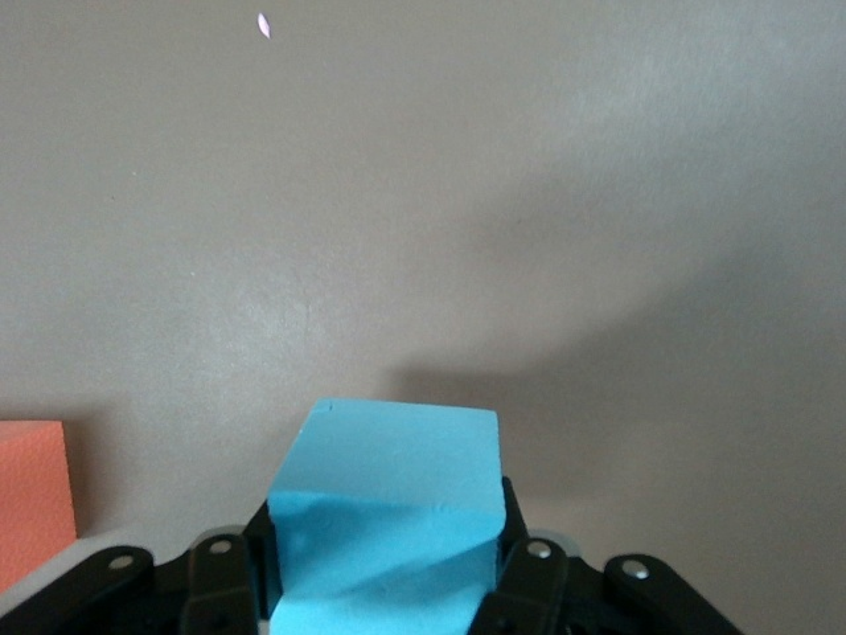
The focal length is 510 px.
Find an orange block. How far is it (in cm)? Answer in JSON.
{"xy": [36, 506], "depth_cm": 22.1}
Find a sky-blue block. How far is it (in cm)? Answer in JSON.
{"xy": [386, 503], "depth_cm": 13.0}
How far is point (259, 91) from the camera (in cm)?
21.4
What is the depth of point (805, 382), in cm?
21.3
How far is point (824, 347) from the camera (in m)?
0.211
